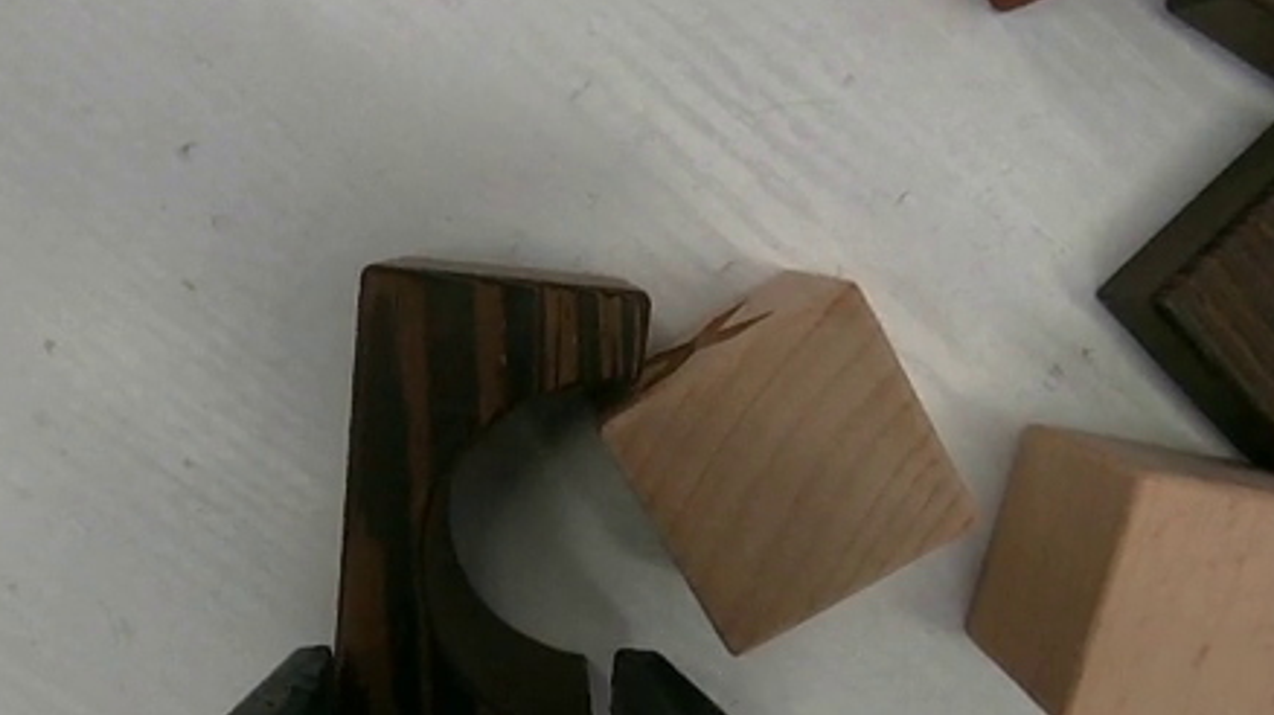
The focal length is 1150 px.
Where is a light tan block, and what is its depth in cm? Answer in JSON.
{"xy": [775, 443], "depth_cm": 11.6}
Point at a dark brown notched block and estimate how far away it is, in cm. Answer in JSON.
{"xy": [463, 713], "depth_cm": 13.0}
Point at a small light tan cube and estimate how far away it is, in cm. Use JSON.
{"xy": [1188, 603], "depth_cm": 11.8}
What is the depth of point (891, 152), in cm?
13.5
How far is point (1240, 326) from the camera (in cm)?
12.6
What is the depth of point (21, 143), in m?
0.14
